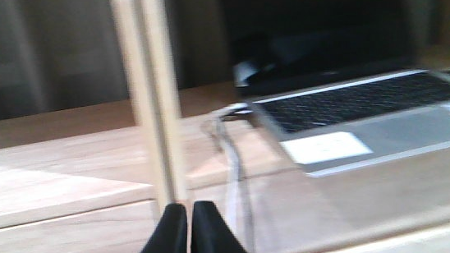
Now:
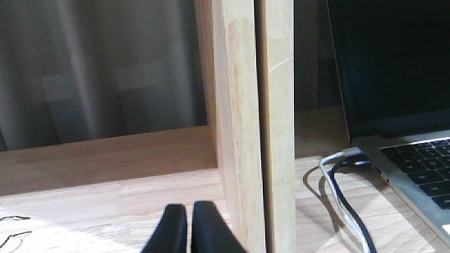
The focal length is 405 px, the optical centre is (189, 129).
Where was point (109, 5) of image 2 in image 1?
[51, 2]
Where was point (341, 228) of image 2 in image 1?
[220, 152]
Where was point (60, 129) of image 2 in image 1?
[13, 108]
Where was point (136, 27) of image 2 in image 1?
[75, 20]
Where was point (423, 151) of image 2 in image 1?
[286, 102]
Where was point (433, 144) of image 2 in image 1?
[294, 98]
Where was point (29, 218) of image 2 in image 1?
out of view
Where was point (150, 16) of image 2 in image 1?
[86, 10]
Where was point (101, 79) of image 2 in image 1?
[47, 64]
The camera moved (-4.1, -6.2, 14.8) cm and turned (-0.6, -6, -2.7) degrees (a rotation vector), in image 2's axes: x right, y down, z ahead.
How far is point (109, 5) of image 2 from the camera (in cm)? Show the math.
Match in image 1: (51, 2)
Lens distortion: small
Without the rotation = (51, 2) rotated by (0.6, 6, 2.7) degrees = (102, -4)
Disparity in y = -4 − 5 = -9 px, too small to triangulate
Estimated depth ≈ 58.9 cm
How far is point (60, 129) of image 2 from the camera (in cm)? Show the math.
Match in image 1: (13, 108)
Lens distortion: small
Without the rotation = (13, 108) rotated by (0.6, 6, 2.7) degrees = (62, 98)
Disparity in y = 98 − 129 = -31 px
Pixels from centre = 98 − 129 = -31 px
Depth = (focal length × move down − pixels from centre × move ahead) ÷ disparity = (405 × (-6.2) − (-31) × 14.8) ÷ (-31) = (-2511 − (-458.8)) ÷ (-31) = -2052.2 ÷ (-31) = 66.2 cm
